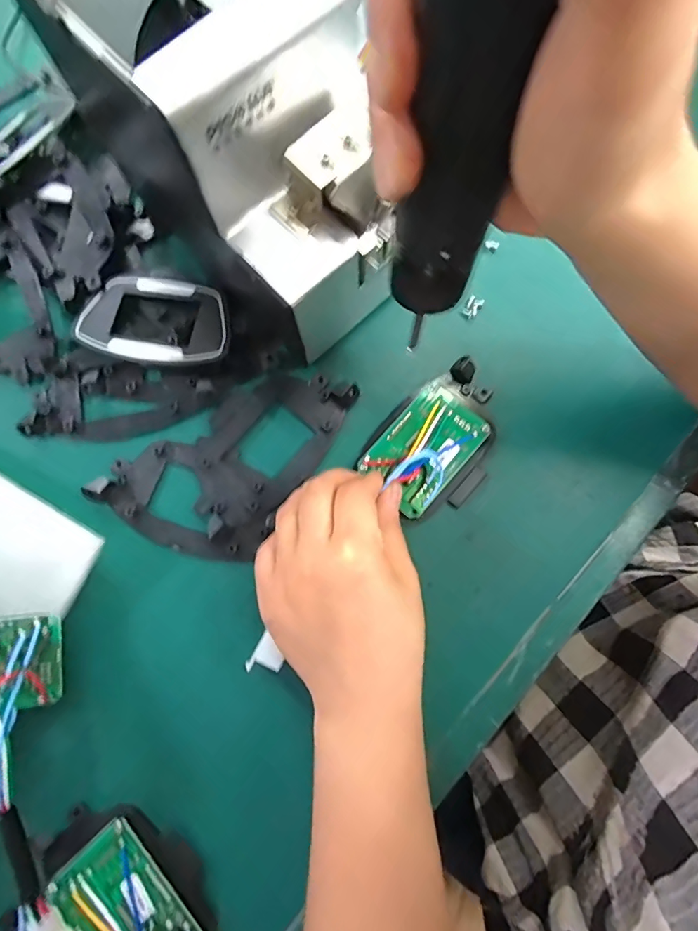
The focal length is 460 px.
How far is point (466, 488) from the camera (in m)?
0.281
